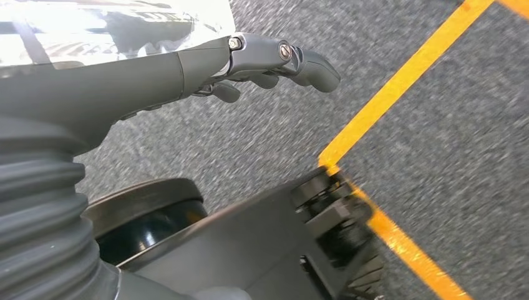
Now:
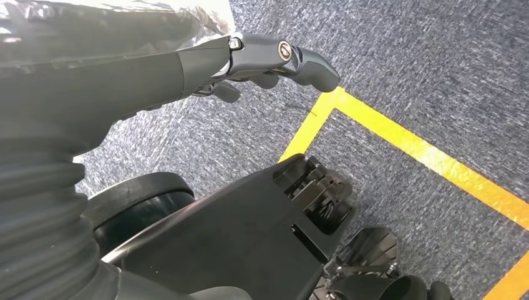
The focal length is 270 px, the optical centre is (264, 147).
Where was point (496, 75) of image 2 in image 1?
out of view
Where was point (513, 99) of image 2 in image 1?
out of view
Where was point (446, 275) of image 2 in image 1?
out of view
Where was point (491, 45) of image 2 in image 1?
out of view
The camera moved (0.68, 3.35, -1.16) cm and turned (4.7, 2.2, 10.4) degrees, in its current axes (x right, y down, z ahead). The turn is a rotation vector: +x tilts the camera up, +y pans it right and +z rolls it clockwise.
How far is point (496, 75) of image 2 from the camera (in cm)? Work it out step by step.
Match in image 1: out of view, so can't triangulate
Depth by eye ≈ 45.5 cm
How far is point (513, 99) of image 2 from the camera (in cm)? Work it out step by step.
Match in image 1: out of view, so can't triangulate
Depth by eye ≈ 44.6 cm
